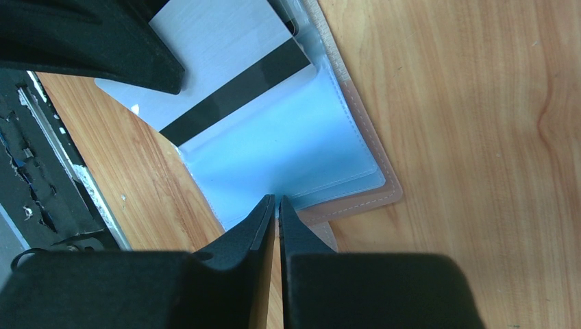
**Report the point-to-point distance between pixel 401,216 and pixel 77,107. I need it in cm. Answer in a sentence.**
Pixel 77,107 lies at a distance from pixel 401,216 of about 20 cm.

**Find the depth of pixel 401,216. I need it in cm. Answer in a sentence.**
Pixel 401,216 is at a depth of 14 cm.

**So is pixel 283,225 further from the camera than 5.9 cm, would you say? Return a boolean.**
true

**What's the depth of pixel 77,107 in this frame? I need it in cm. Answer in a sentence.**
Looking through the camera, pixel 77,107 is about 18 cm away.

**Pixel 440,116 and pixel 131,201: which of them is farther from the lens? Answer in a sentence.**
For pixel 440,116 versus pixel 131,201, the deeper object is pixel 131,201.

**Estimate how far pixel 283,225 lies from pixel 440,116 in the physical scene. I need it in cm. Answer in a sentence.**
Measured point to point, pixel 440,116 and pixel 283,225 are 8 cm apart.

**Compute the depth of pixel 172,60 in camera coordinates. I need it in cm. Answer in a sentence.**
As far as I can tell, pixel 172,60 is 12 cm from the camera.

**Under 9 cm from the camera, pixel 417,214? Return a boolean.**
false

